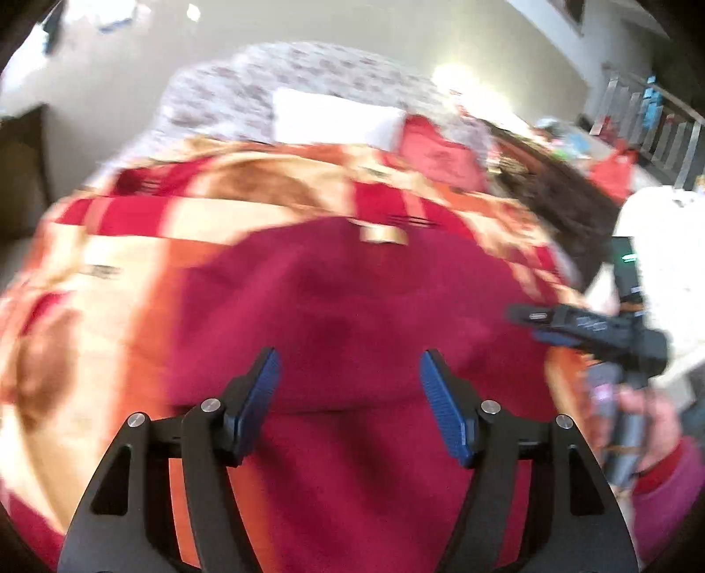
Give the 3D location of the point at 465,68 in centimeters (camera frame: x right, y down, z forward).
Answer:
(61.6, -115.9, 98.4)

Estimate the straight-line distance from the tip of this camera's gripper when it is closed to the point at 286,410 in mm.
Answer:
88

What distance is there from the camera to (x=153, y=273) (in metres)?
0.234

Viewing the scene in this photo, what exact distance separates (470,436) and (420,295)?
0.809 ft

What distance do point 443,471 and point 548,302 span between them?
1.282ft

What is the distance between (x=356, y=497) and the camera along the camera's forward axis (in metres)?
0.147

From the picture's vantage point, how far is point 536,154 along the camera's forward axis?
3.116ft

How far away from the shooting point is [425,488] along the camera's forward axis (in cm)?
16.9

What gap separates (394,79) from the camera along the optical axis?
0.765 m

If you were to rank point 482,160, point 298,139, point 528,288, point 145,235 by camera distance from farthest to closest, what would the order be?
point 482,160 > point 298,139 > point 528,288 > point 145,235

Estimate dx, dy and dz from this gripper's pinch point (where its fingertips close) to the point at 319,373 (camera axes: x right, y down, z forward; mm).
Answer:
(-23, 33, 75)

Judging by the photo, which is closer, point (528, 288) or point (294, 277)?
point (294, 277)

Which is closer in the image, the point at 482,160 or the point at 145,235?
the point at 145,235

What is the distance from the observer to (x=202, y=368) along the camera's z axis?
177 millimetres

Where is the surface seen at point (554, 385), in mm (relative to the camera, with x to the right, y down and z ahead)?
(295, 140, 287)

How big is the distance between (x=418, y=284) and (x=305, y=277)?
0.433 ft

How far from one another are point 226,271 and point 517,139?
1.454m

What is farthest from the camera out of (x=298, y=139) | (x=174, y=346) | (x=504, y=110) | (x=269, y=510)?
(x=504, y=110)

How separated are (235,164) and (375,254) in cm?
26.5

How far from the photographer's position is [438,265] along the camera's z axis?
326mm

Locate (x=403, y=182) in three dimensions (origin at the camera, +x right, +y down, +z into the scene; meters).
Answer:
(0.117, -0.226, 0.543)

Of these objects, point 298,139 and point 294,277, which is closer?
point 294,277

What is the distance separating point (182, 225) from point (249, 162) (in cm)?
17.9

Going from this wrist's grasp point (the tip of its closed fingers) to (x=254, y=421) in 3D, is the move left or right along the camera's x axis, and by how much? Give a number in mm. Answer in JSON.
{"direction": "left", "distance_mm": 32}

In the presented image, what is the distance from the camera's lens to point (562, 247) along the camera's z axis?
923 mm

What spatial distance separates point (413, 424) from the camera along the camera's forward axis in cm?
20.9

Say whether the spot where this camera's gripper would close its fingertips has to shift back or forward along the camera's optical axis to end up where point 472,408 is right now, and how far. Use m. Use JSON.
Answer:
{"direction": "back", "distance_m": 0.057}
